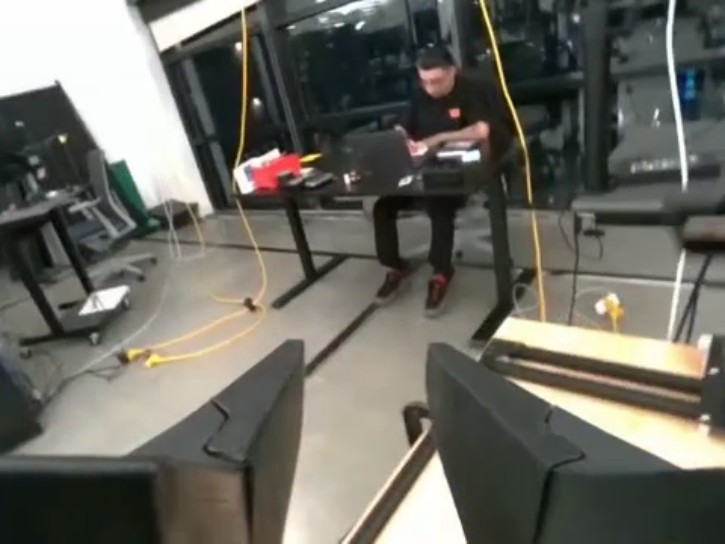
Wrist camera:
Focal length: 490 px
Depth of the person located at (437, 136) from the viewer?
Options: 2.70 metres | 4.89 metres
2.70 metres
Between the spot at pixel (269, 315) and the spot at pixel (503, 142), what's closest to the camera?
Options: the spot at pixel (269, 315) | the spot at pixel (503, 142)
the spot at pixel (503, 142)
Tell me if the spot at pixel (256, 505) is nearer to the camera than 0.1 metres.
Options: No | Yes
Yes
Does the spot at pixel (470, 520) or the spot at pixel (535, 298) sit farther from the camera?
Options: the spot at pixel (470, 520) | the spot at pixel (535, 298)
the spot at pixel (535, 298)
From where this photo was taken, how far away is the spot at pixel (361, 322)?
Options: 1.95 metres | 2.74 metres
2.74 metres
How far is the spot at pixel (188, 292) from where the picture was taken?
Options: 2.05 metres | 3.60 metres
3.60 metres
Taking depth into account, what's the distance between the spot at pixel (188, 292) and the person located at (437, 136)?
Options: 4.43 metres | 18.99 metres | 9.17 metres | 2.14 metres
2.14 metres
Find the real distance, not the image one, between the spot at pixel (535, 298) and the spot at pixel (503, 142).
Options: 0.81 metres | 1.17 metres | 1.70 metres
0.81 metres
